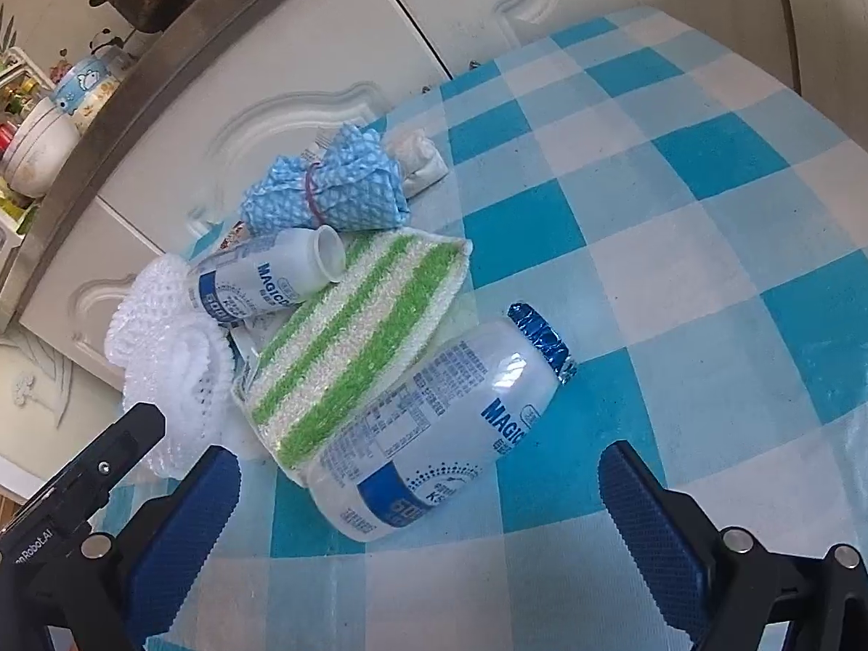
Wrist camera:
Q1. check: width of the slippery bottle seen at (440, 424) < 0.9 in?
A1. no

